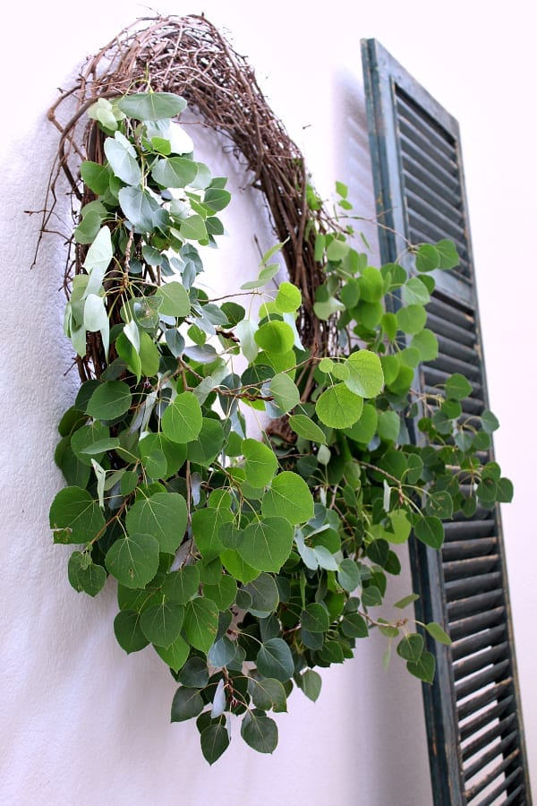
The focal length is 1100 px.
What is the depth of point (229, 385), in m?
1.057
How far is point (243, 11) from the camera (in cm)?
141.5
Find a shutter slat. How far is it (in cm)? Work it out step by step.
Position in the image: (425, 130)
Edges: (396, 97), (456, 175)
Span in pixels = √((456 − 396)² + (175 − 97)²) = 98 px
Real span ≈ 15.4 cm
Distance = focal length × real span / span in pixels = 1100 × 15.4 / 98 = 172.9 cm
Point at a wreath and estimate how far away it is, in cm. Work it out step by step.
Position in the image: (193, 376)
Edges: (156, 21), (311, 698)
Span in pixels = √((311 − 156)² + (698 − 21)²) = 695 px
Real span ≈ 67.8 cm
Distance = focal length × real span / span in pixels = 1100 × 67.8 / 695 = 107.3 cm
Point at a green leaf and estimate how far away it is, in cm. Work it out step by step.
Position in the image: (152, 105)
Edges: (117, 105), (185, 105)
Span in pixels = 185 − 117 = 68 px
Real span ≈ 6.2 cm
Distance = focal length × real span / span in pixels = 1100 × 6.2 / 68 = 100.3 cm
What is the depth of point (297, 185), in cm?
135.6
